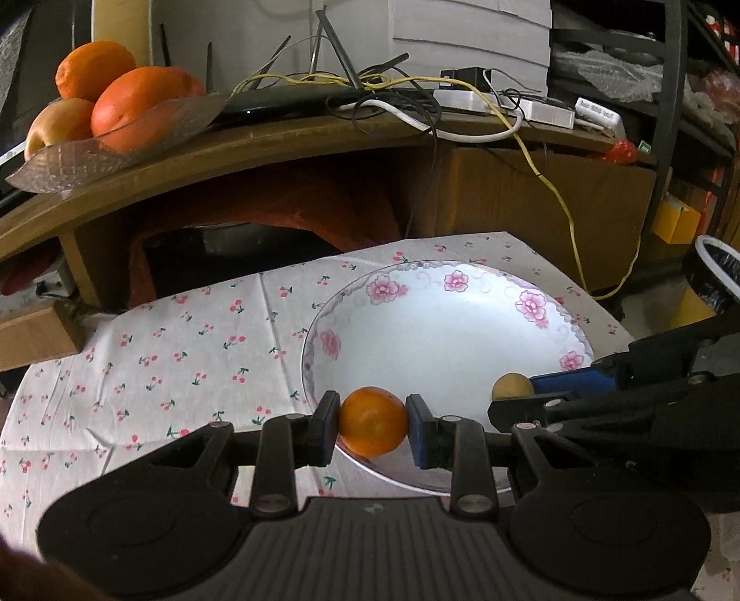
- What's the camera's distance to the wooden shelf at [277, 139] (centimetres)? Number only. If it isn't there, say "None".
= 24.7
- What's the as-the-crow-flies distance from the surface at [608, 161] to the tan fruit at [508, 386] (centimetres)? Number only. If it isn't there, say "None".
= 43.8
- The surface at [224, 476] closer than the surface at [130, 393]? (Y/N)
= Y.
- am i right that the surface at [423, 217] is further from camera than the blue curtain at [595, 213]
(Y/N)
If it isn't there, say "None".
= None
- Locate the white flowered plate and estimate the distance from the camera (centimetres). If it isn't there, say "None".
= [532, 305], 23.6 centimetres
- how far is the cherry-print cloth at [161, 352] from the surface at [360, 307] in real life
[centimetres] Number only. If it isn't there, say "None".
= 16.9
